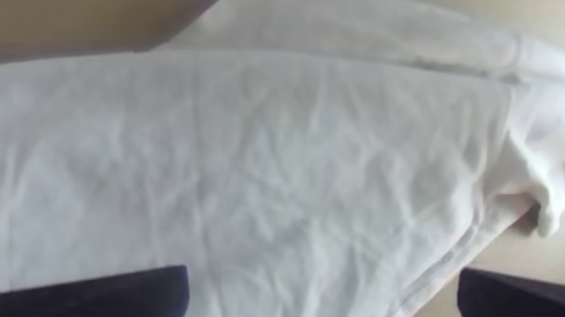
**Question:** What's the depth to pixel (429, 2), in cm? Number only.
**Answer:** 31.0

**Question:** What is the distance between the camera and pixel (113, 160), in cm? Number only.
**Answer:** 22.2

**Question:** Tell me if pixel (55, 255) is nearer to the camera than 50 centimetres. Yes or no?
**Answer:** Yes

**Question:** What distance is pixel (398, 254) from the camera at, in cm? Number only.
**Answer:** 25.5

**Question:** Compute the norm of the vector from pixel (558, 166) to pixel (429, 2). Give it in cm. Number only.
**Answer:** 14.7

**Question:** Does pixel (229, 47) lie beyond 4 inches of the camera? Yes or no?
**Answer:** Yes

